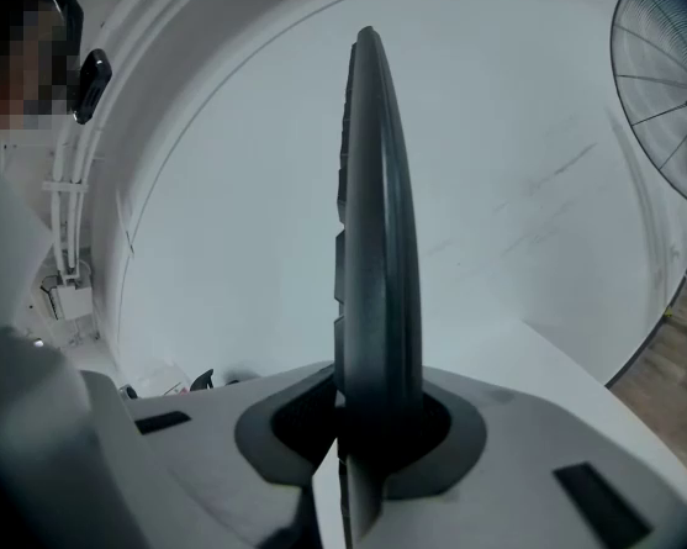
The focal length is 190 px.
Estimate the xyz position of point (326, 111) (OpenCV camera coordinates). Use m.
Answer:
(-0.059, -0.464, 0.433)

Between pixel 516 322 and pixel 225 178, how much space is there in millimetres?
967

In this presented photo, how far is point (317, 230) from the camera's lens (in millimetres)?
490

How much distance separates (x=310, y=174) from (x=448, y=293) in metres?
0.475

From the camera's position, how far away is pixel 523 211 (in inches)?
12.21

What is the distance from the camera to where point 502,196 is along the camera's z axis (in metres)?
0.325

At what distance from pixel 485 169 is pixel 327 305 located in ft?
1.744

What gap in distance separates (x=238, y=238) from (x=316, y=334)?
1.262 feet

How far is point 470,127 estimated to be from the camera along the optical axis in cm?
32.0

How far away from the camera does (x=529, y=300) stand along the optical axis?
33.2cm

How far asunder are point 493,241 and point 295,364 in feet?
2.174

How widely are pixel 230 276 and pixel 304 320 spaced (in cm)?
29.2

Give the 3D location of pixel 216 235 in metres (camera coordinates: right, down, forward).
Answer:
(-0.433, -0.132, 0.571)

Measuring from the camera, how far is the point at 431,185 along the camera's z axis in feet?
1.251

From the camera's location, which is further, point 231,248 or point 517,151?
point 231,248

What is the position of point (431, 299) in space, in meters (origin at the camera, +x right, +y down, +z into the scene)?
(0.214, 0.061, 0.423)

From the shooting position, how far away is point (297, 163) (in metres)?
0.478

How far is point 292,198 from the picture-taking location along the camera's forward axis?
0.497 m

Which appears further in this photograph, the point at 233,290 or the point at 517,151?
the point at 233,290

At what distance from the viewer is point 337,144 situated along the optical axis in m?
0.441
